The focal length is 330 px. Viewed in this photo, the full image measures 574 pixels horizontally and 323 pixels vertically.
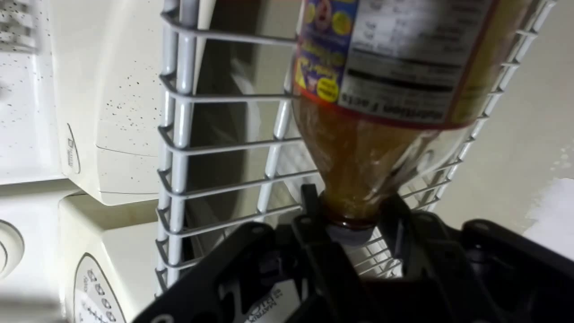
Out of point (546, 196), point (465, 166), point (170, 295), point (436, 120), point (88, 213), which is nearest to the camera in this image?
point (170, 295)

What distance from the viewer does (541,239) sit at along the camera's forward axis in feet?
1.026

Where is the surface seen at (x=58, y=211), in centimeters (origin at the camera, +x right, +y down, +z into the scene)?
(-31.8, 6.6, 45.3)

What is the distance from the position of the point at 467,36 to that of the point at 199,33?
0.292 feet

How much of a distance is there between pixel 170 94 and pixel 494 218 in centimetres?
34.5

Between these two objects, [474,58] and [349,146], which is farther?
[349,146]

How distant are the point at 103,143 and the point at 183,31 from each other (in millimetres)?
301

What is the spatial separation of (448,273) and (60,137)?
449mm

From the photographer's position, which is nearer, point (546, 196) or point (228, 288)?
point (228, 288)

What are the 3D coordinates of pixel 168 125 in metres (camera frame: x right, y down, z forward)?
(-0.057, -0.018, 0.156)

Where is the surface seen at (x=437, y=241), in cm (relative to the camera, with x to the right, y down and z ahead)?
(4.7, 2.5, 10.5)

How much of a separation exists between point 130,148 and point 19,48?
0.471 ft

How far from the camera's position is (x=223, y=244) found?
109 millimetres

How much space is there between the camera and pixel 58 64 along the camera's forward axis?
0.354 meters

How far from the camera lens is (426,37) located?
0.306 feet

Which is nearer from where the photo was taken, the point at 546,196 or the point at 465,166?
the point at 546,196

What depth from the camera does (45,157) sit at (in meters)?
0.408

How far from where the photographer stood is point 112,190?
40.0 cm

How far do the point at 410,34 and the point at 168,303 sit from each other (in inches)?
3.85

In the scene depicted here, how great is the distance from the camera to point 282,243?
11.9cm

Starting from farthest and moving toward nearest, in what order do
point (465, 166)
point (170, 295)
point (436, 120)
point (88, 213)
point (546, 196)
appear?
point (88, 213) > point (465, 166) > point (546, 196) > point (436, 120) > point (170, 295)

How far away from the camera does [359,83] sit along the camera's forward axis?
0.344 feet

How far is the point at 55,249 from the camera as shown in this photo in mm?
484
